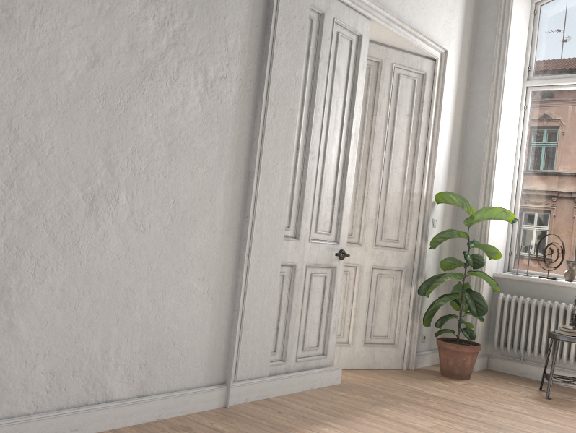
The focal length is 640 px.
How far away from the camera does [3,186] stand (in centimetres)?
283

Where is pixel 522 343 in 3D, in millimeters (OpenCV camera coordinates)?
(2167, 1165, 5856)

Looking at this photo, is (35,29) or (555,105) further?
(555,105)

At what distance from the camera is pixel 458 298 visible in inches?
231

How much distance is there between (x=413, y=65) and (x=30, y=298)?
155 inches

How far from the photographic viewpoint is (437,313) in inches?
242

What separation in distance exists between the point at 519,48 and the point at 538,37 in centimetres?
31

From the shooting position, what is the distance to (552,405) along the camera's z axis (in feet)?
16.1

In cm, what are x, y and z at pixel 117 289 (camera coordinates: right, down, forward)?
(-88, 38, 332)

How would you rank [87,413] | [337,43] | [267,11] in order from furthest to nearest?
1. [337,43]
2. [267,11]
3. [87,413]

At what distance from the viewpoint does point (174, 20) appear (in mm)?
3479

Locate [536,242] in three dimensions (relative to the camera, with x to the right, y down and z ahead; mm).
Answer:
(2456, 257, 6269)

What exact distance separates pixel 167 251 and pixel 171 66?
100 centimetres

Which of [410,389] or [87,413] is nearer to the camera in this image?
[87,413]

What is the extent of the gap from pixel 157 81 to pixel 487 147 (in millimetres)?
3757

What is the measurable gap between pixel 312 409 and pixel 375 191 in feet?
6.97

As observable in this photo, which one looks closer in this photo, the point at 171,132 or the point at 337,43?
the point at 171,132

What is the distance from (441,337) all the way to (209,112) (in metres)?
3.27

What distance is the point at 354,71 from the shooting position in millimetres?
4877

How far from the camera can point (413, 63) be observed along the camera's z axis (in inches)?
224

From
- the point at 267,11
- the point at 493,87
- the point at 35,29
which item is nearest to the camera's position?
the point at 35,29

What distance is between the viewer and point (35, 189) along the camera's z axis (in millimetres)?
2943

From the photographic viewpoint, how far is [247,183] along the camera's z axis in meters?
4.00
